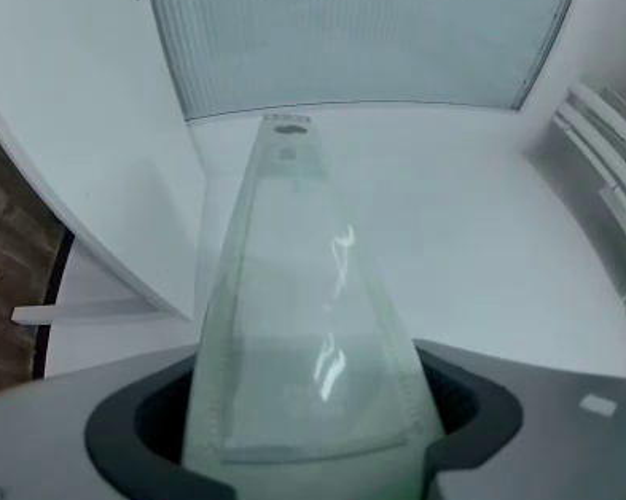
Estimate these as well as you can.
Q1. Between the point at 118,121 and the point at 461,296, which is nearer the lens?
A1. The point at 118,121, I think.

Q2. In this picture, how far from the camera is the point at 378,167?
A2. I'd say 103.8 cm.

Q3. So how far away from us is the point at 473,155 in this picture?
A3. Around 114.4 cm.

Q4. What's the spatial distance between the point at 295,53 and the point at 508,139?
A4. roughly 130.3 cm

